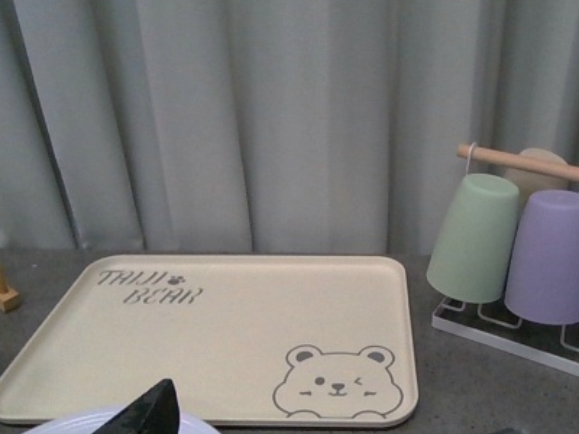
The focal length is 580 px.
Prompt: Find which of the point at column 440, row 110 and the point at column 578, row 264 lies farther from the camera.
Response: point at column 440, row 110

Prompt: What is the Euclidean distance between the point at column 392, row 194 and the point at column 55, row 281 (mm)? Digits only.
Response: 428

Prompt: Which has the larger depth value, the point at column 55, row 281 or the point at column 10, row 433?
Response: point at column 55, row 281

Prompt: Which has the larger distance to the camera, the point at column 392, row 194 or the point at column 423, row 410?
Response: point at column 392, row 194

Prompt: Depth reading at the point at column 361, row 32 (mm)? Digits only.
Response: 625

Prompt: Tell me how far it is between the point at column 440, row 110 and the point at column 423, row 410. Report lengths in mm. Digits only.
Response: 348

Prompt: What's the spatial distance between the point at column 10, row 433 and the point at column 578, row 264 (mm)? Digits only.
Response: 507

